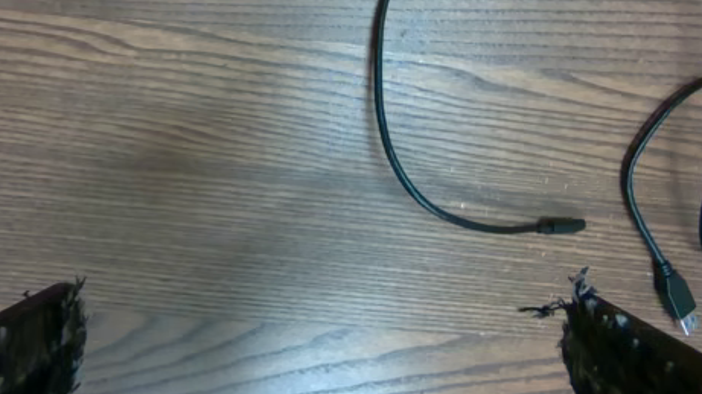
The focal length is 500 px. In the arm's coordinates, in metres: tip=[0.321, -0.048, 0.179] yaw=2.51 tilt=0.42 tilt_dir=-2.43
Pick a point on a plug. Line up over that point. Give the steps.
Plug: at (675, 294)
Going straight down, the gripper lands at: (296, 184)
Error right in the picture: about 0.234 m
Error up in the picture: about -0.071 m
Picture right, in the arm's axes = (cos(yaw), sin(yaw)) = (cos(2.51), sin(2.51)) = (-0.807, 0.590)
Picture up, in the arm's axes = (-sin(yaw), cos(yaw)) = (-0.590, -0.807)
Move = error right * picture right + error up * picture up = 0.234 * (-0.807, 0.590) + (-0.071) * (-0.590, -0.807) = (-0.147, 0.195) m
Goal = tip + move = (0.321, -0.048) + (-0.147, 0.195) = (0.174, 0.147) m
Length of the move = sqrt((-0.147)^2 + 0.195^2) = 0.244 m
Already lined up (within 0.02 m)? 0.244 >= 0.02, so no
